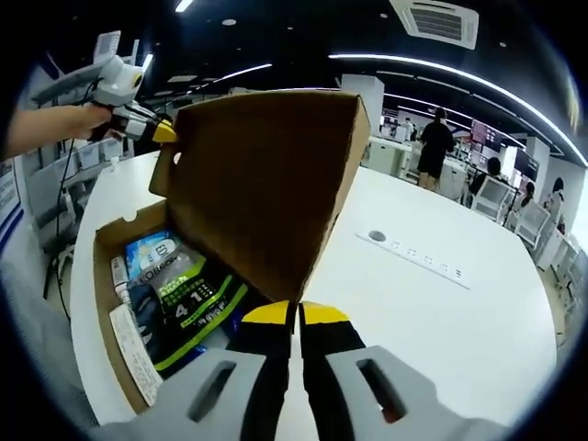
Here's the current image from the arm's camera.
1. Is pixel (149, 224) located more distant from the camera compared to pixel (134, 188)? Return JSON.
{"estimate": false}
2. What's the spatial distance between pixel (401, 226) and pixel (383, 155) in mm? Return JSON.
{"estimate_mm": 2691}
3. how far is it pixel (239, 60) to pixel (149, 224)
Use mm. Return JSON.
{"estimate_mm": 5711}
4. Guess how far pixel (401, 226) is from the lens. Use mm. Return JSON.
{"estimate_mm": 442}
